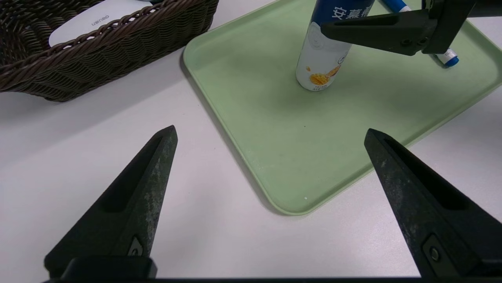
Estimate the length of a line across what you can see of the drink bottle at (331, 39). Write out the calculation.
Physical size ≈ 4.7 cm
Edges: (308, 28), (349, 49)
Apparent size = √((349 − 308)² + (49 − 28)²) = 46 px
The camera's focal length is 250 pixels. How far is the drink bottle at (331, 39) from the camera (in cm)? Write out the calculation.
Depth = focal length × physical size ÷ apparent size = 250 × 4.7 ÷ 46 = 25.5 cm
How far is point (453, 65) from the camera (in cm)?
33.7
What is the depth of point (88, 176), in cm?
29.5
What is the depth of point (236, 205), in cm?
28.5
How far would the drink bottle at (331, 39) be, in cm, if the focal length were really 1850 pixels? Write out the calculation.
Depth = focal length × physical size ÷ apparent size = 1850 × 4.7 ÷ 46 = 189.0 cm
